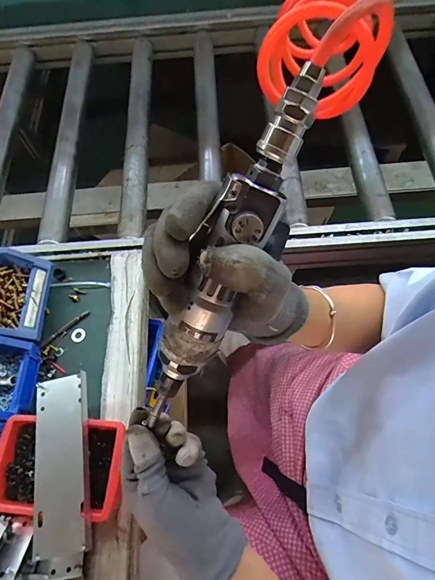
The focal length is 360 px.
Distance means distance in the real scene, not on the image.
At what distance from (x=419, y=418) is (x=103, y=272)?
461 mm

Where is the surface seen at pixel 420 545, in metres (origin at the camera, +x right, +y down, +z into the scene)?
(0.123, 0.155, 0.217)

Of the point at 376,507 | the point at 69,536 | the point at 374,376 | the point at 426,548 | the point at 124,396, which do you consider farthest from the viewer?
the point at 124,396

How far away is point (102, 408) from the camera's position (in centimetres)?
47.3

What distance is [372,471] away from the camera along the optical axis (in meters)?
0.282

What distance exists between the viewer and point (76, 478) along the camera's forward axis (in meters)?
0.388

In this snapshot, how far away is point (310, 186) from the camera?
36.33 inches

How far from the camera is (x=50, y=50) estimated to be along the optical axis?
3.107ft

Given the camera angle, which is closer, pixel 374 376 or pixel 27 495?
pixel 374 376

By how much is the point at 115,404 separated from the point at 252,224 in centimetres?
36.3

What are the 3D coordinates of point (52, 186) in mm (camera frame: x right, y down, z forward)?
(-332, -208, 714)

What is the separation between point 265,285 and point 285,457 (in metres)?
0.451

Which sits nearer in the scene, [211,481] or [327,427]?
[211,481]

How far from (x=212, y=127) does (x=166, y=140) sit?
1.071 metres

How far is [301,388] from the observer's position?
601 millimetres

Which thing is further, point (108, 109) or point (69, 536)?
point (108, 109)

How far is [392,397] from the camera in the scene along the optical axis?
0.278m

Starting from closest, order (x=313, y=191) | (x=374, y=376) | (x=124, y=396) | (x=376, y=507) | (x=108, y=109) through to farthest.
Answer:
1. (x=376, y=507)
2. (x=374, y=376)
3. (x=124, y=396)
4. (x=313, y=191)
5. (x=108, y=109)

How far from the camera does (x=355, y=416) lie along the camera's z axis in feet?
1.077

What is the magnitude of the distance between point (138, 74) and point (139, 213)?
1.274ft

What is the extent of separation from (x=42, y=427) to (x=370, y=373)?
14.44 inches

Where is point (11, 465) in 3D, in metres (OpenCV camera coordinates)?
(-0.241, 0.205, 0.417)

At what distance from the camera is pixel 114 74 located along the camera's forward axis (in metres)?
1.248
